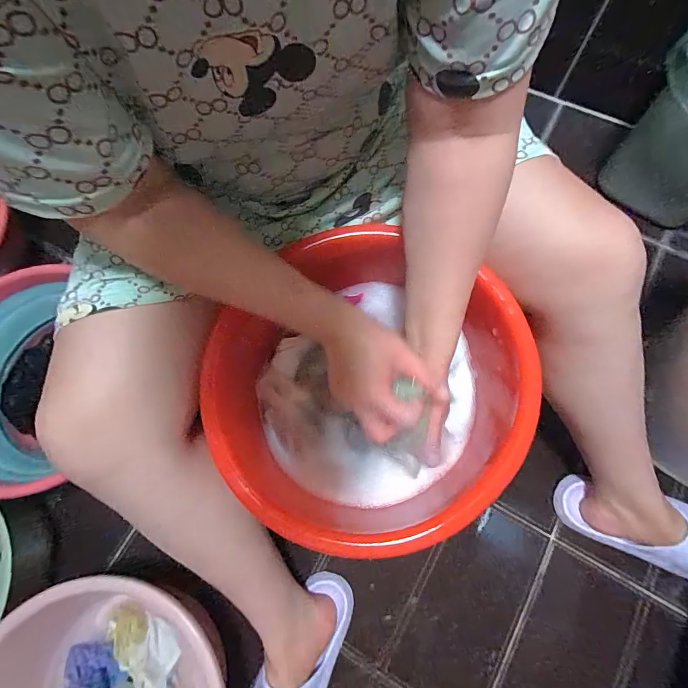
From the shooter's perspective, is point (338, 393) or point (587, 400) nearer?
point (338, 393)

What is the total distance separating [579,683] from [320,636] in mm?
419

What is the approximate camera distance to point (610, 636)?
57.6cm

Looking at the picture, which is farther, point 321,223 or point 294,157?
point 321,223

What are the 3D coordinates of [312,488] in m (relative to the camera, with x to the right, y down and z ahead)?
(-0.039, 0.183, 0.469)

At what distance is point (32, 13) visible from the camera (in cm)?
17.9

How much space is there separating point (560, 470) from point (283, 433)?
0.469 meters

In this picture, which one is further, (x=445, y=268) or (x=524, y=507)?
(x=524, y=507)

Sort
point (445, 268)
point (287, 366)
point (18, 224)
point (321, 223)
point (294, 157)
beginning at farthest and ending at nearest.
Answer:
1. point (18, 224)
2. point (287, 366)
3. point (321, 223)
4. point (294, 157)
5. point (445, 268)

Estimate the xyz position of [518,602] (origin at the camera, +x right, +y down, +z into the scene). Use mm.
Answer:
(276, 408, 584)

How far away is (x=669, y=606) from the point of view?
21.84 inches

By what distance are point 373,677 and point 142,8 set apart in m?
0.781

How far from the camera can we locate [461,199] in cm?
32.9

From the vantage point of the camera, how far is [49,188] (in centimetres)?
24.6

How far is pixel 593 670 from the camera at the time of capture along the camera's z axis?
57.3 centimetres

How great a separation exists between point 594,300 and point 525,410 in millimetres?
176

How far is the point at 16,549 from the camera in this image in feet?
1.743

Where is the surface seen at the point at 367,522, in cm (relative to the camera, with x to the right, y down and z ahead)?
(2.8, 21.8, 45.0)

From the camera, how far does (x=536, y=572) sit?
590 mm

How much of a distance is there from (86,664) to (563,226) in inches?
35.25

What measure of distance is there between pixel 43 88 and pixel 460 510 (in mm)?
436

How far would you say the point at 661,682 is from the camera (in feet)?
1.693

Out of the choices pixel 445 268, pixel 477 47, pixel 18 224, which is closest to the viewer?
pixel 477 47
